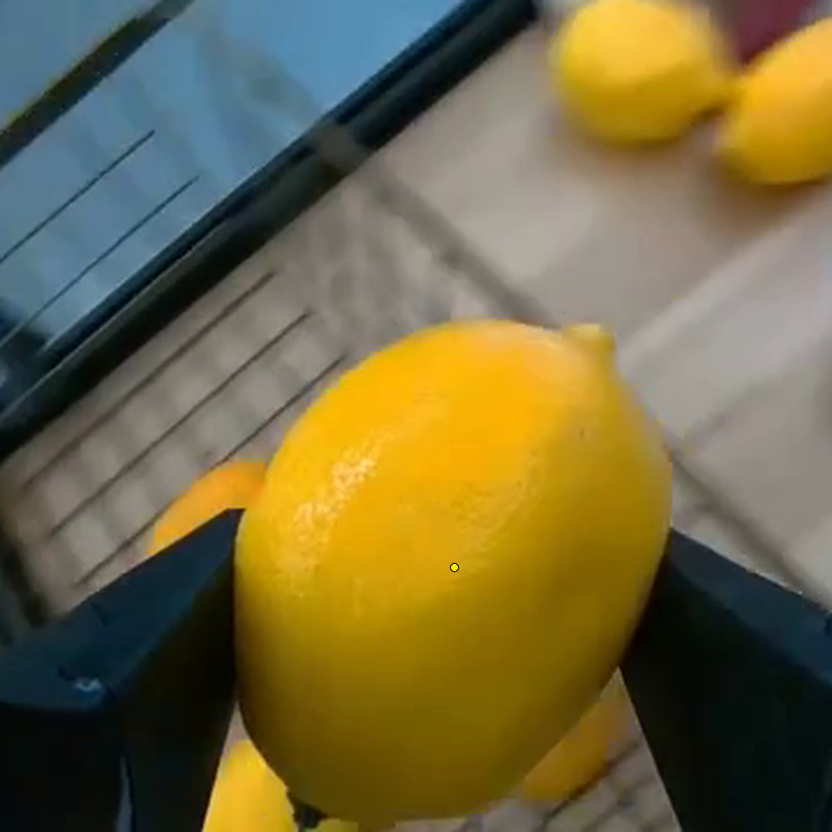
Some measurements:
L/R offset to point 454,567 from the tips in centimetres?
Right 0.1 centimeters.
